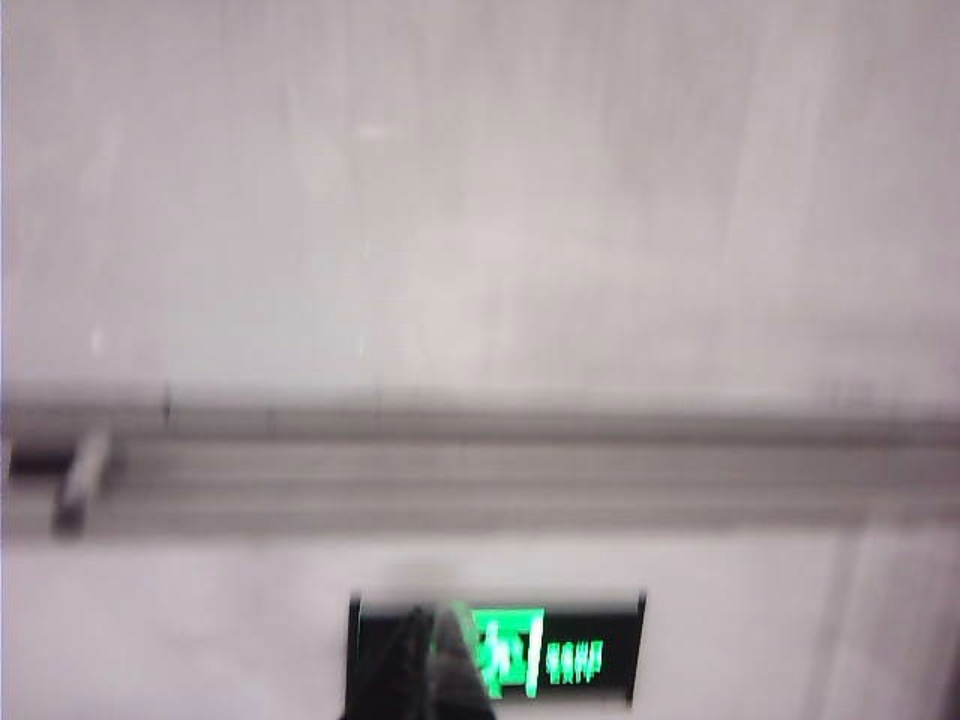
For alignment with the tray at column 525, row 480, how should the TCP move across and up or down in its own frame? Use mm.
28 mm right, 222 mm down
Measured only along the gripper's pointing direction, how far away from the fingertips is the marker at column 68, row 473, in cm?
approx. 24.9 cm
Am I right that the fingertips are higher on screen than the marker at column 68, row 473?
no
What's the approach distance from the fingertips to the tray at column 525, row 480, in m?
approx. 0.279 m
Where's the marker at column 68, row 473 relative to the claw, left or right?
left
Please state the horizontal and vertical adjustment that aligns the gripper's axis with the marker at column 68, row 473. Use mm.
250 mm left, 194 mm down
